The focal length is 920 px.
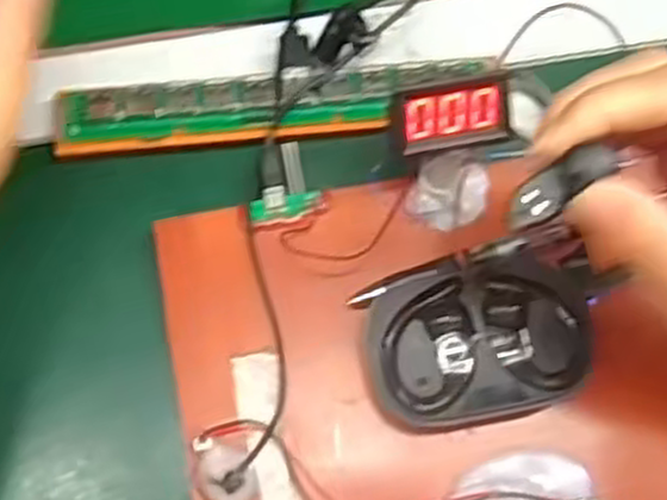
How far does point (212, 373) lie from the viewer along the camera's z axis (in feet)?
1.241

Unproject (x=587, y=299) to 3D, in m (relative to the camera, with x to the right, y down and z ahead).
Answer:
(0.104, 0.020, 0.372)

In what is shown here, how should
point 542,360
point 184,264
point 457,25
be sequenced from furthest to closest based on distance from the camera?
point 457,25 > point 184,264 > point 542,360

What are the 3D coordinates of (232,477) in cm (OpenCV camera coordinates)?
(-4.0, 9.0, 36.4)

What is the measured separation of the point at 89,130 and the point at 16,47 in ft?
0.248

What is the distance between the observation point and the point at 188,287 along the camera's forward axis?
15.22 inches

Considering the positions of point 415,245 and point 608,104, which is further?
point 415,245

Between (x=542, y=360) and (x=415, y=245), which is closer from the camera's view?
(x=542, y=360)

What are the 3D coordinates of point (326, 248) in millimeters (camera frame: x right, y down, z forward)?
(-3, -1, 394)

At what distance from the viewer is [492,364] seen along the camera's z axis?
1.157 ft

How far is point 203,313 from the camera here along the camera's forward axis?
1.262 ft

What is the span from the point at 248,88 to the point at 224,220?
6.0 centimetres

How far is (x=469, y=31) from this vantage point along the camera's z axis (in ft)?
1.399

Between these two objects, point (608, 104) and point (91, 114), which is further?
point (91, 114)

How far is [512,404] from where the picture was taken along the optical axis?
352mm

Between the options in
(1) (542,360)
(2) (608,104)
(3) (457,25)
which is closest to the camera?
(2) (608,104)

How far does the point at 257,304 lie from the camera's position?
1.253 feet

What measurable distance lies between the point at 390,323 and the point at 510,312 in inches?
1.94

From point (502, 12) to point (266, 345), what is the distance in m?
0.193

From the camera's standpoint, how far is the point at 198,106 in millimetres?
405

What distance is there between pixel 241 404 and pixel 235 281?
0.167 ft

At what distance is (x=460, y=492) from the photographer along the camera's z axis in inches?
14.13

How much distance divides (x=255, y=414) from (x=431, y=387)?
0.241 ft
